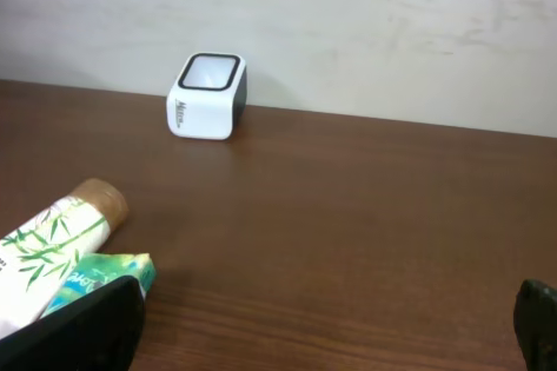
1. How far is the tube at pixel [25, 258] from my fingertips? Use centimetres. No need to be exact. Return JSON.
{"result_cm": 27}
